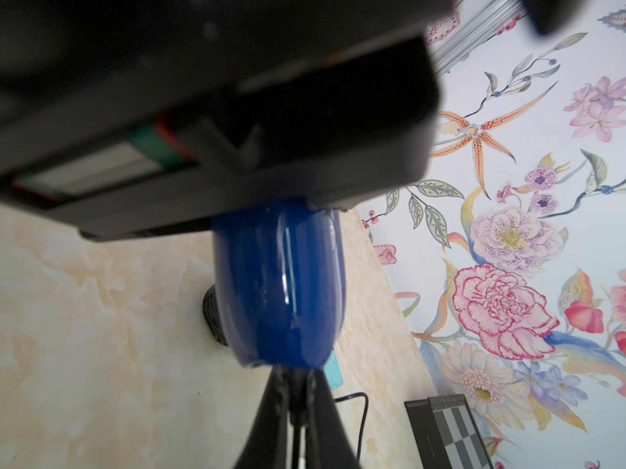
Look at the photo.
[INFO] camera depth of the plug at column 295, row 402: 80 millimeters.
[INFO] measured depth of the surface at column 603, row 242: 442 millimeters.
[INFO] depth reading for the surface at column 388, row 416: 376 millimeters.
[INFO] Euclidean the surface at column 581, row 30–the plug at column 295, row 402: 701 millimeters.
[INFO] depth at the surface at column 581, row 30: 472 millimeters.
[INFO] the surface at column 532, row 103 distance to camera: 500 millimeters.
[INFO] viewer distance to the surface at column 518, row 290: 495 millimeters.
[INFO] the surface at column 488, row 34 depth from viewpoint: 540 millimeters.
